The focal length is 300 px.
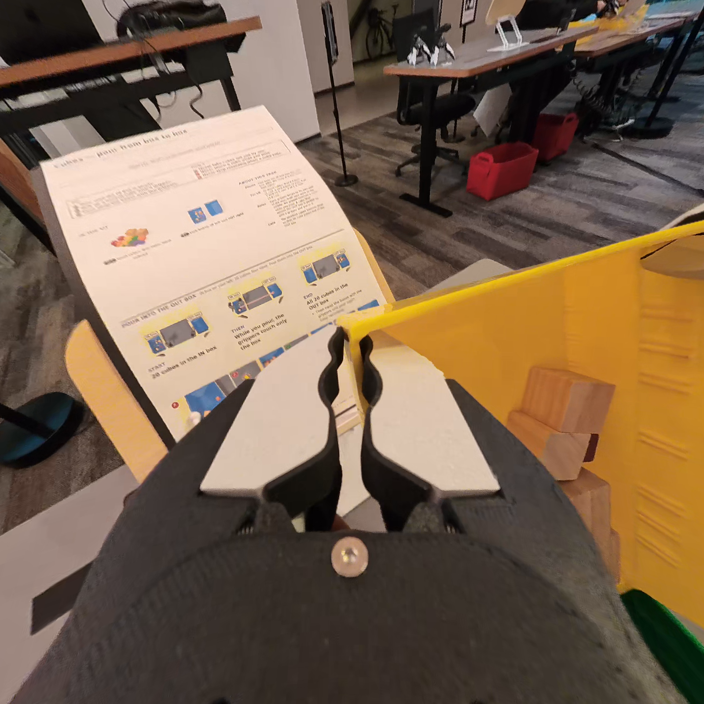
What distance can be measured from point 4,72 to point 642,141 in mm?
4288

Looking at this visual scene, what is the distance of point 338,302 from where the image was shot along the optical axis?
35.5cm

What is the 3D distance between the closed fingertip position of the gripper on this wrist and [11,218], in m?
5.88

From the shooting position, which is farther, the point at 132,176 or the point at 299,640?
the point at 132,176

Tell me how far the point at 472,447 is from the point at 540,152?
363.0 cm

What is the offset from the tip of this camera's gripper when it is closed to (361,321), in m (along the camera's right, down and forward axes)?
(0.003, -0.001, -0.032)

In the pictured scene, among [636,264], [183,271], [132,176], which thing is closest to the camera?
[636,264]

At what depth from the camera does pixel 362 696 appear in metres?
0.04

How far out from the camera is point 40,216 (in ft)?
5.87

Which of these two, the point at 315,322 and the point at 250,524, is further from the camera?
the point at 315,322

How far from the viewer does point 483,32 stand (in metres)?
3.80

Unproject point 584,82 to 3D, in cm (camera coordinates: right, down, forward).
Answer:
(256.6, -297.9, 326.2)

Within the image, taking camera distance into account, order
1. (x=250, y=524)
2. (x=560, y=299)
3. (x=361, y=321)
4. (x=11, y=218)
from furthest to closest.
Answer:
(x=11, y=218) → (x=560, y=299) → (x=361, y=321) → (x=250, y=524)

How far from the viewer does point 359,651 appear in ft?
0.13

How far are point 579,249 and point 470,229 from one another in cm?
68.9

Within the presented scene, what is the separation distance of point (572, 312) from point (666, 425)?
0.09m

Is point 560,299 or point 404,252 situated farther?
point 404,252

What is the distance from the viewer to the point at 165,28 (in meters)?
1.04

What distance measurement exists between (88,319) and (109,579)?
33.0 centimetres

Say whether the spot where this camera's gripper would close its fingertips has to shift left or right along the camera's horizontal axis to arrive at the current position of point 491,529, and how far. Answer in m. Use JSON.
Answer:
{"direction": "right", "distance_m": 0.026}

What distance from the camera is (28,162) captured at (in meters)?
2.72

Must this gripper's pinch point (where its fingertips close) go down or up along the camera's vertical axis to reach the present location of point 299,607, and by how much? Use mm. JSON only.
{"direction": "down", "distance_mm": 48}

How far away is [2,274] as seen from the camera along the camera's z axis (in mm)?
2732

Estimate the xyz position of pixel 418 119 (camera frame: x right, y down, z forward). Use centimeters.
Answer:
(56.6, -196.7, 249.7)

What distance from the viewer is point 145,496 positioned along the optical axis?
0.203ft

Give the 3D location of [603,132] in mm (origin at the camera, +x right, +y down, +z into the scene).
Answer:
(2529, -2201, 2968)

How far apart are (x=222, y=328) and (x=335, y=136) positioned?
192.17 inches
